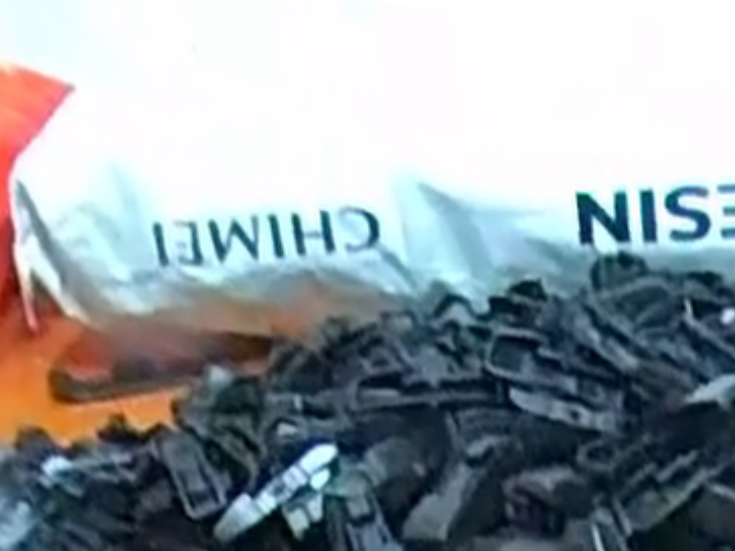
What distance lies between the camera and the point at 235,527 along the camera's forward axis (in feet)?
1.77

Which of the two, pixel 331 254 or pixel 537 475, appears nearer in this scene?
pixel 537 475

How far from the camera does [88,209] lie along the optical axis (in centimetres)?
81.8

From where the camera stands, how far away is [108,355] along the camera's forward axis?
90.0cm

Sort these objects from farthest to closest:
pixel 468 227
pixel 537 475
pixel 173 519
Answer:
pixel 468 227
pixel 173 519
pixel 537 475

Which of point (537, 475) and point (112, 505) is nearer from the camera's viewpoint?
point (537, 475)

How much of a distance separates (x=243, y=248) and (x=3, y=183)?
0.469 ft

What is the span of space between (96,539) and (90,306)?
31.3 cm

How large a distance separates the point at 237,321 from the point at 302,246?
0.07 meters

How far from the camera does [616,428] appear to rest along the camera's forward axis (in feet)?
1.79

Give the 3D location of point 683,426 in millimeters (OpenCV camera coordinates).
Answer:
(103, 50, 527)

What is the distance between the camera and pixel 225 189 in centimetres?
79.9

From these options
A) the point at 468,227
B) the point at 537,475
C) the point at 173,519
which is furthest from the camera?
the point at 468,227

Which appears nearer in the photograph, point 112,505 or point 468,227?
point 112,505

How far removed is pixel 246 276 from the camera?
823 mm

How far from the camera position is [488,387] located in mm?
552

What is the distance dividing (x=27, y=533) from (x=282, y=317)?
11.49 inches

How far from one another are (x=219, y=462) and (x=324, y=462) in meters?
0.05

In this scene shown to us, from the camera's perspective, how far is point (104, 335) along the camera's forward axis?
2.888ft

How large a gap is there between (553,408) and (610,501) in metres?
0.06

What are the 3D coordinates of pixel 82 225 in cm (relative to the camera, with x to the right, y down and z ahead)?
(-13.8, -2.4, 82.3)

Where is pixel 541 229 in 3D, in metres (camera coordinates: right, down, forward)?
(0.084, -0.022, 0.783)

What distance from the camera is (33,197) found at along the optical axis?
33.12 inches
